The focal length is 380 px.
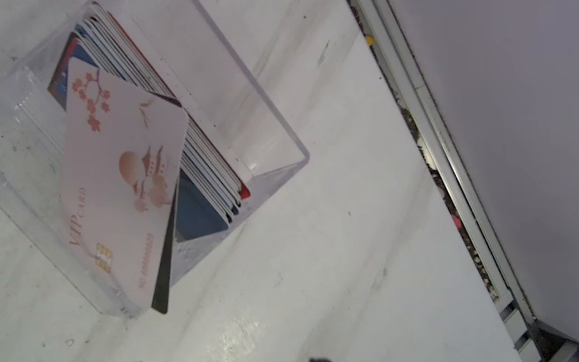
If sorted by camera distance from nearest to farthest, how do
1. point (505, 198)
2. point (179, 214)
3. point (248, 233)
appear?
point (179, 214)
point (248, 233)
point (505, 198)

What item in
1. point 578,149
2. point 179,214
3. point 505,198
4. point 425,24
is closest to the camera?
point 179,214

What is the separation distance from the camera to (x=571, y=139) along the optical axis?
285 mm

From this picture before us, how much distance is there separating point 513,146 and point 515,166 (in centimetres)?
1.7

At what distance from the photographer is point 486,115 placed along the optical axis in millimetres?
320

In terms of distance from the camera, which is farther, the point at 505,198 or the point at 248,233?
the point at 505,198

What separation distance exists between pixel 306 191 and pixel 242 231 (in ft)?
0.154

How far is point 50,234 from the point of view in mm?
175

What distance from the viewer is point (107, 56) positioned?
0.410 feet

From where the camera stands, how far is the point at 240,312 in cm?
22.3

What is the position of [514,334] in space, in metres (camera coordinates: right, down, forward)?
(0.179, 0.117, 0.351)

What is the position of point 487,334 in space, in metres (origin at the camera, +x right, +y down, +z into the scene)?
(0.141, 0.105, 0.312)

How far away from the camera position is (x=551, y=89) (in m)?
0.275

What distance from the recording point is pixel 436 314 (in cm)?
28.9

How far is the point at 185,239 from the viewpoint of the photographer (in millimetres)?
158

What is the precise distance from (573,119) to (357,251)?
15.9 centimetres

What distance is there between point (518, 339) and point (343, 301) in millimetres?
195

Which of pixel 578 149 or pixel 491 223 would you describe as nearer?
pixel 578 149

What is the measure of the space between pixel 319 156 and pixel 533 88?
0.153m

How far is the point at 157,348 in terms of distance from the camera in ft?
0.662

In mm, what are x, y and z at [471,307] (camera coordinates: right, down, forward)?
(127, 85, 304)

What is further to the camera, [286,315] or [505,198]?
[505,198]

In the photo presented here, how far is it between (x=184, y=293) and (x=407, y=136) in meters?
0.176
